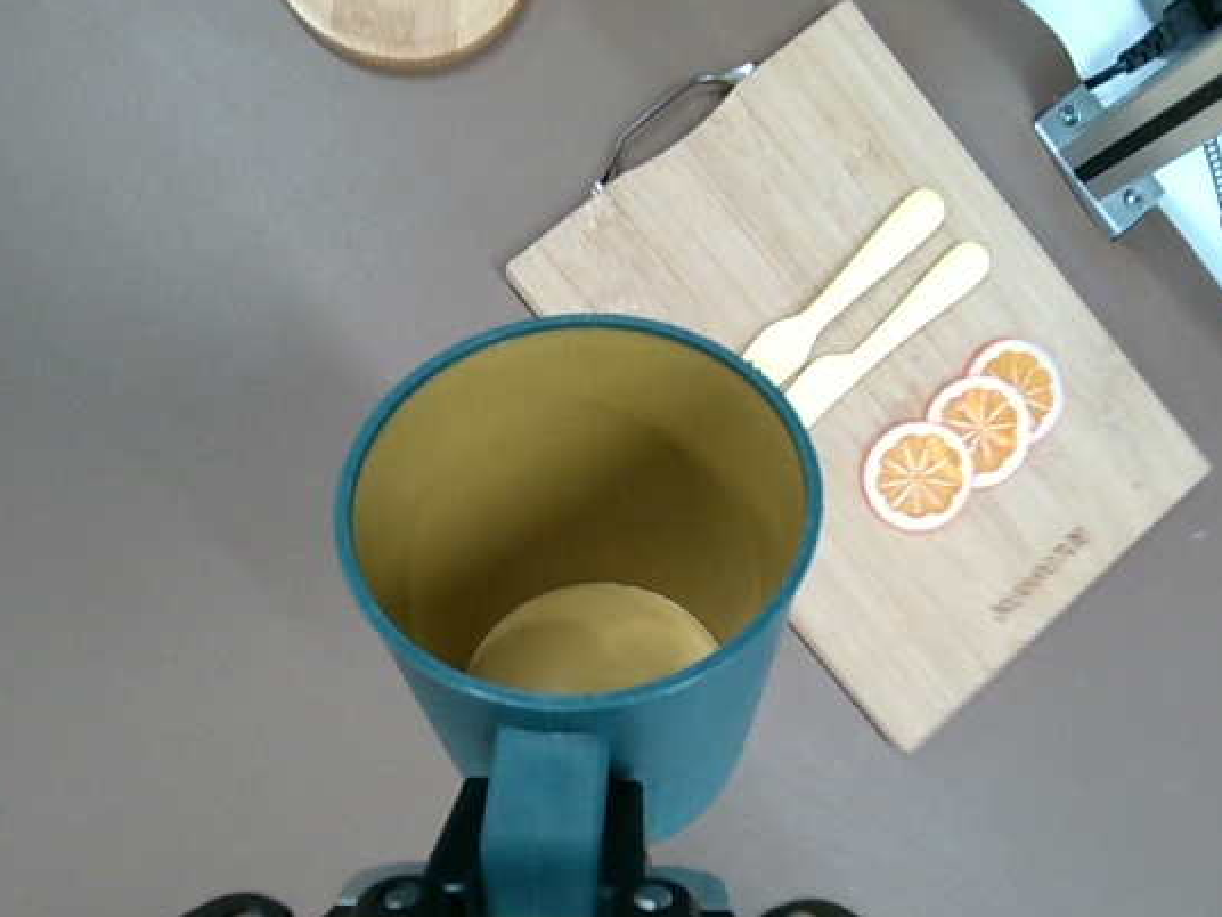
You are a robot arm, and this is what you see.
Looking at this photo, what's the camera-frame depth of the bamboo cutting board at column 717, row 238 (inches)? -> It's 18.0 in away.
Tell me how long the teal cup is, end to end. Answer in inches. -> 4.2 in.
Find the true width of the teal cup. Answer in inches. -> Something like 2.8 in.
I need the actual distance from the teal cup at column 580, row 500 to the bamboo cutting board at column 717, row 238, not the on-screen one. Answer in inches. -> Close to 11.6 in.
